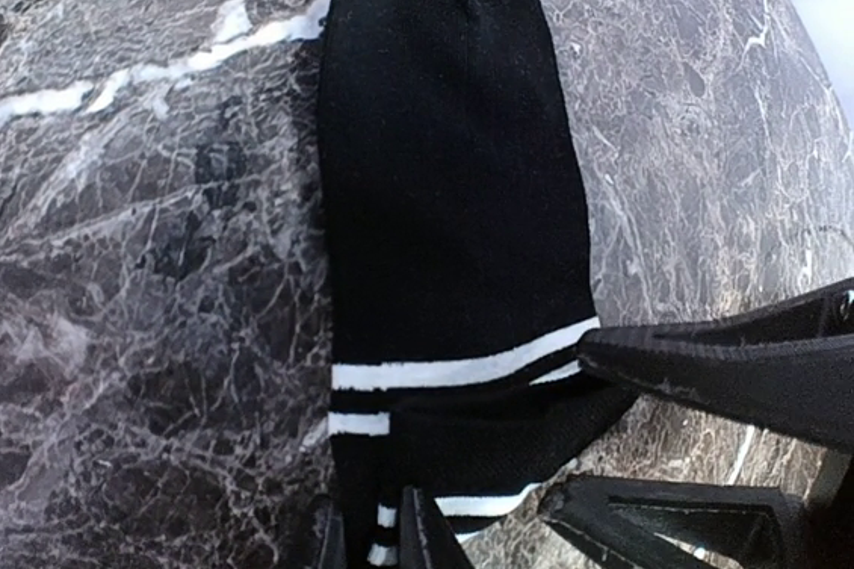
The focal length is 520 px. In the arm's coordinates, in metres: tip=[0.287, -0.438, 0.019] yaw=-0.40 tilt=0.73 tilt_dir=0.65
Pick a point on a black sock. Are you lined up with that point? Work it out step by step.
Black sock: pixel (448, 176)
Where the gripper would land if lowered vertically: (371, 513)
Error right in the picture ≈ 0.022 m
Error up in the picture ≈ 0.071 m
Picture right, in the arm's axes = (cos(yaw), sin(yaw)) = (cos(-0.40), sin(-0.40)) = (0.921, -0.389)
Picture up, in the arm's axes = (-sin(yaw), cos(yaw)) = (0.389, 0.921)
Move = error right × picture right + error up × picture up = 0.022 × (0.921, -0.389) + 0.071 × (0.389, 0.921) = (0.048, 0.057) m
Target = tip + move = (0.287, -0.438) + (0.048, 0.057) = (0.335, -0.381) m
Length of the move = √(0.048² + 0.057²) = 0.075 m
Lined up (within 0.02 m)? 0.075 ≥ 0.02, so no
